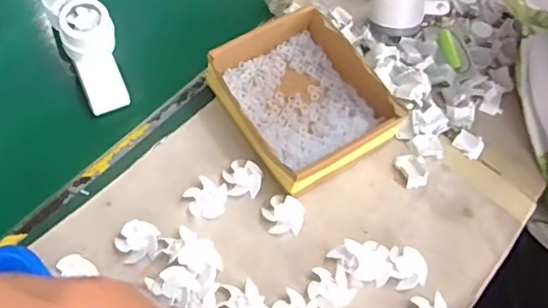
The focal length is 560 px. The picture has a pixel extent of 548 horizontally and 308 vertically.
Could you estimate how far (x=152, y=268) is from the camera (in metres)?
0.507

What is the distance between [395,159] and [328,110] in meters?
0.087

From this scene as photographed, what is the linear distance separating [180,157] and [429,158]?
10.25 inches

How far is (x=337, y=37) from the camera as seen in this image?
23.36 inches

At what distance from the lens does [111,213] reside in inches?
20.58

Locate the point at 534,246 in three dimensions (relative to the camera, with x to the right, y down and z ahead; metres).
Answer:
(0.288, 0.100, 0.659)

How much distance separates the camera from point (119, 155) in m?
0.559

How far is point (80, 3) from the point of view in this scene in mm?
555

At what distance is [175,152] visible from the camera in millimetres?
562

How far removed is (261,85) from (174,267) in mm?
219

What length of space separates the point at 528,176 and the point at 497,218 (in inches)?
2.68

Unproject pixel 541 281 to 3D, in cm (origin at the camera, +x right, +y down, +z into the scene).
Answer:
(29.8, 14.1, 66.7)

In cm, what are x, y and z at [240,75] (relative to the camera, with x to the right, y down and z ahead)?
(-3.8, -8.7, 60.2)

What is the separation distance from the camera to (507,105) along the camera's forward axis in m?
0.646

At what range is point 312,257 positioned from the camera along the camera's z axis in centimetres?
53.6

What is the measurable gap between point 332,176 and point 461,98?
16.7 centimetres

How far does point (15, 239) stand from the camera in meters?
0.506
